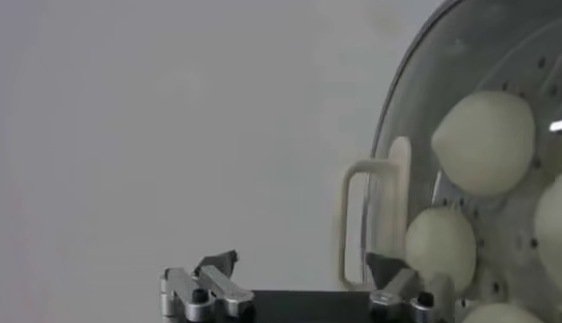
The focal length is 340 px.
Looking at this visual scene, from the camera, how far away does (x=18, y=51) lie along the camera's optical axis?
0.54 m

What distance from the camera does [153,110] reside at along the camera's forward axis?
542 mm

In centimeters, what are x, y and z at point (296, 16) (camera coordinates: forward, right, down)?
(57.4, 2.6, -24.0)

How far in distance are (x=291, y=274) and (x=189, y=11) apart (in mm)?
450

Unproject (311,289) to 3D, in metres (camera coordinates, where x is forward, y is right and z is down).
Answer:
(0.530, 0.048, 0.202)

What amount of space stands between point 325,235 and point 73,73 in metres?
0.47

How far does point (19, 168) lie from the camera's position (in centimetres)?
52.6

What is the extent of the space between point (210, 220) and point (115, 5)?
37.2cm

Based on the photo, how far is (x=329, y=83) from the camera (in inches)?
22.03

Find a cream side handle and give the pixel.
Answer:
(342, 226)

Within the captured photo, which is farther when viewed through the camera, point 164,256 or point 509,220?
point 164,256

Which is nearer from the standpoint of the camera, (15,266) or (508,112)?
(508,112)

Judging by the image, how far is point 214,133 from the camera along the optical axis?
54.4 centimetres

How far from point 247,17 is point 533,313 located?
0.53 m

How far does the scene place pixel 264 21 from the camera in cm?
56.8

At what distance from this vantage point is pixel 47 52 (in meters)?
0.54

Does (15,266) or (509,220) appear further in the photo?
(15,266)

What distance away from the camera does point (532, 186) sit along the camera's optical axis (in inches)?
9.21
